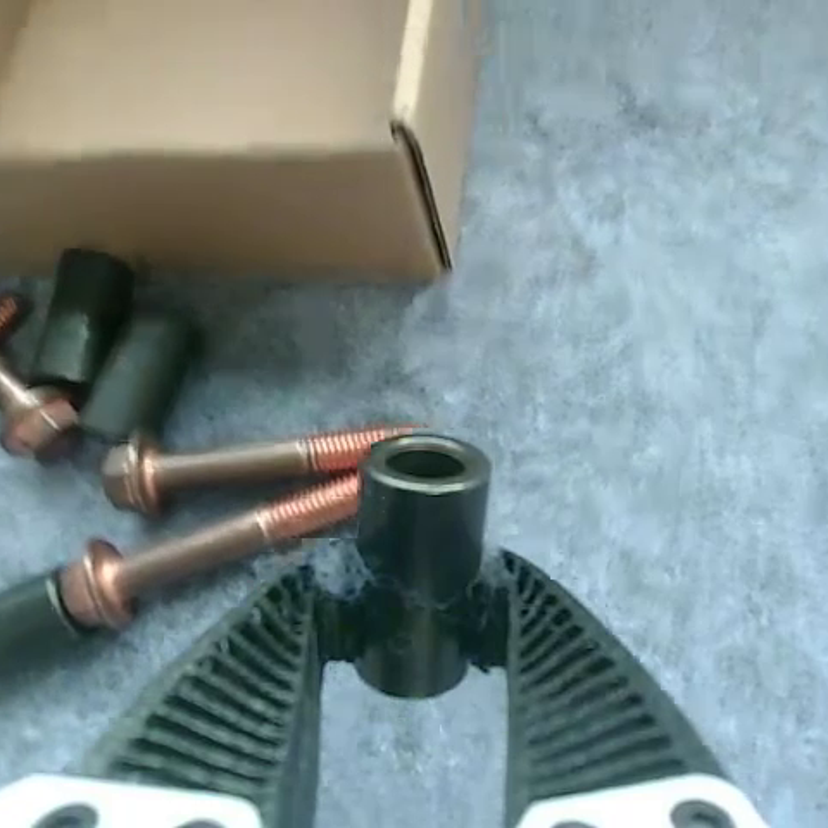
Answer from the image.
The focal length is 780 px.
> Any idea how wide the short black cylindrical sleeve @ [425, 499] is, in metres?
Maybe 0.016 metres.
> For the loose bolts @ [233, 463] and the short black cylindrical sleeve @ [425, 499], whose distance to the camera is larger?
I'd go with the loose bolts.
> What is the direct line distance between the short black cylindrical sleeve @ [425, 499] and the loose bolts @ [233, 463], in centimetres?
9.2 centimetres or so.
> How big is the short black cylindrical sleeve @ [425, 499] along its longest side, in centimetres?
3.8 centimetres end to end.
